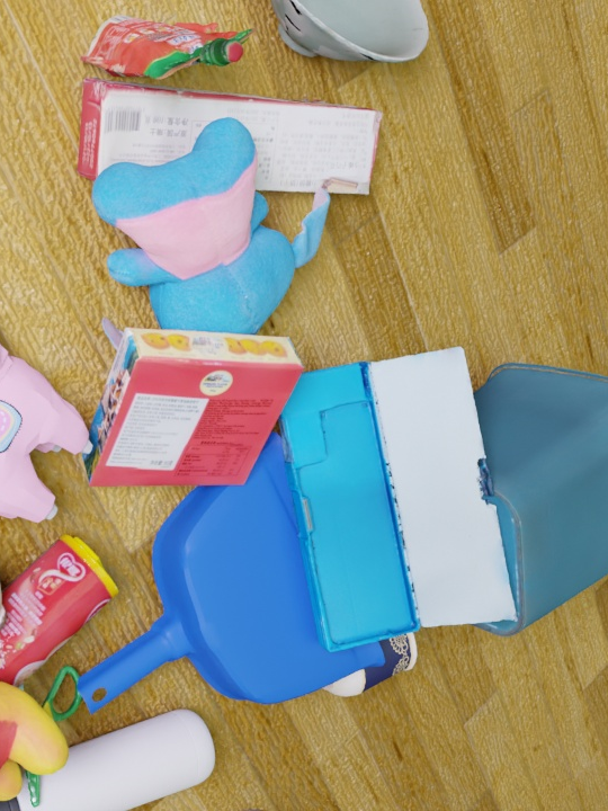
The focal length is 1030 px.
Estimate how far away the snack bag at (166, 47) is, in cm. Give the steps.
Endpoints: (90, 43), (242, 57)
Actual size ≈ 10.7 cm
Size in pixels = √((242 - 90)² + (57 - 43)²) = 153 px
Depth = focal length × actual size / size in pixels = 1030 × 10.7 / 153 = 72.0 cm
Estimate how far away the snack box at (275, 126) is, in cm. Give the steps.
Endpoints: (80, 128), (377, 149)
Actual size ≈ 24.4 cm
Size in pixels = √((377 - 80)² + (149 - 128)²) = 298 px
Depth = focal length × actual size / size in pixels = 1030 × 24.4 / 298 = 84.3 cm
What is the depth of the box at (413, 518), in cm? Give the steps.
Endpoints: (367, 362), (417, 630)
Actual size ≈ 23.9 cm
Size in pixels = √((417 - 367)² + (630 - 362)²) = 273 px
Depth = focal length × actual size / size in pixels = 1030 × 23.9 / 273 = 90.2 cm
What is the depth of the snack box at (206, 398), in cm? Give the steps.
Endpoints: (98, 403), (286, 403)
Actual size ≈ 15.1 cm
Size in pixels = 286 - 98 = 188 px
Depth = focal length × actual size / size in pixels = 1030 × 15.1 / 188 = 82.7 cm
